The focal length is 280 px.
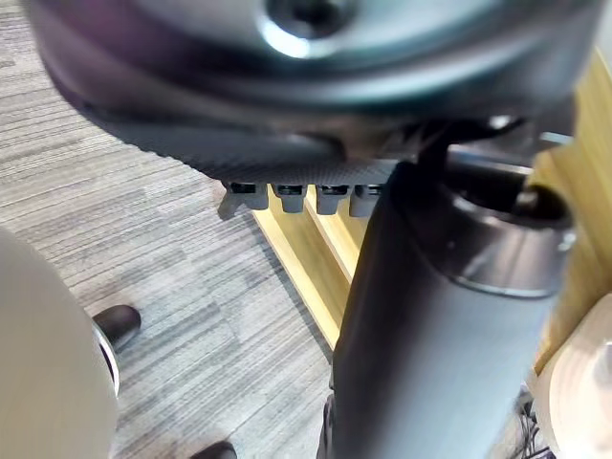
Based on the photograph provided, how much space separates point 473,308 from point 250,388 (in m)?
0.598

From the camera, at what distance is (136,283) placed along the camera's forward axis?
497 millimetres

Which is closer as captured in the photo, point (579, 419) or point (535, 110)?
point (535, 110)

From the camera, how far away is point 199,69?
0.042 meters

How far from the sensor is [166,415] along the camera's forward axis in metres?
0.483

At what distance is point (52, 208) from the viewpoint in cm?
46.1

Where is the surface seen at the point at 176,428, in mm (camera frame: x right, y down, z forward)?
(-240, 317, 485)

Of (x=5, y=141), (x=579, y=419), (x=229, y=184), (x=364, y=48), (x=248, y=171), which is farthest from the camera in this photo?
(x=5, y=141)

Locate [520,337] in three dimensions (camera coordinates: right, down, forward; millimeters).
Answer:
(30, 14, 41)

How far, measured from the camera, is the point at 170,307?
51.4 cm

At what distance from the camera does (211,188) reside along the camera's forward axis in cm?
58.8

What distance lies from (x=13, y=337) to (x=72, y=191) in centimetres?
44.7

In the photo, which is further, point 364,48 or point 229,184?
point 229,184

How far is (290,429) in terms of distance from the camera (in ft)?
1.869

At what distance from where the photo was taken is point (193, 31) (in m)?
0.038

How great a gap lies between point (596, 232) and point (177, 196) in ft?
2.114

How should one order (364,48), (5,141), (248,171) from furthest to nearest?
(5,141) → (248,171) → (364,48)

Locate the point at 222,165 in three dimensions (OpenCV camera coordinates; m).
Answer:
(-0.022, -0.018, 0.065)

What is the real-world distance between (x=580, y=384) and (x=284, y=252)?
422 mm

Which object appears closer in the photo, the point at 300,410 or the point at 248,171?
the point at 248,171

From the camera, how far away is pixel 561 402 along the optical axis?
217 mm

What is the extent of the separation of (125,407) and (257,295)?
27.8cm

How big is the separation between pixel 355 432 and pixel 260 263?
0.564m
